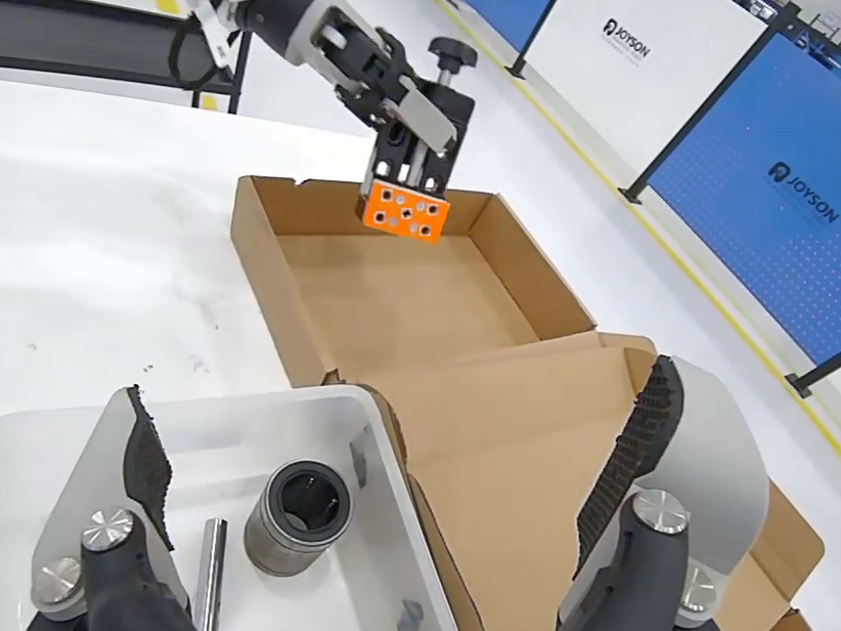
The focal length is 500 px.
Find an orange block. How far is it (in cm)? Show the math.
Pixel: (408, 212)
Endpoints: (362, 200), (443, 224)
Size in pixels = √((443 - 362)² + (224 - 200)²) = 84 px
Real size ≈ 6.3 cm
Depth = focal length · real size / size in pixels = 500 · 6.3 / 84 = 37.5 cm
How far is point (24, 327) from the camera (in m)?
0.344
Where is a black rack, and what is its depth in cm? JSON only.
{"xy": [23, 31], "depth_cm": 105.5}
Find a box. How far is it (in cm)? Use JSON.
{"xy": [512, 431], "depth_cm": 39.4}
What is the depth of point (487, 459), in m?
0.369
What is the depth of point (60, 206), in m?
0.415
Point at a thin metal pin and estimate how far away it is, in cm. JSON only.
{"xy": [212, 576], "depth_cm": 29.7}
